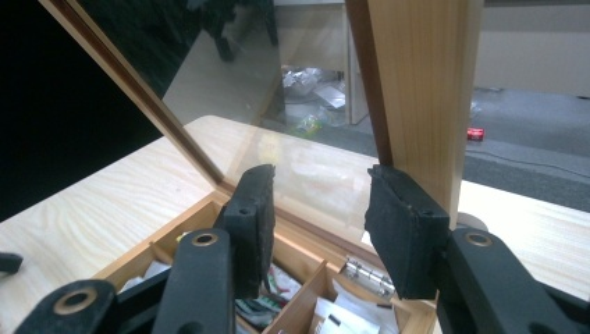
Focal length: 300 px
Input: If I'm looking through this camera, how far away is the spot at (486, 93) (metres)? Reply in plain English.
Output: 1.940 m or so.
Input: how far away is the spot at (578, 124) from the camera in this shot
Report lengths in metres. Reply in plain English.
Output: The spot at (578, 124) sits about 1.557 m away.
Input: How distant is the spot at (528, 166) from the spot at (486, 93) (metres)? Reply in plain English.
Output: Estimated: 0.775 m.
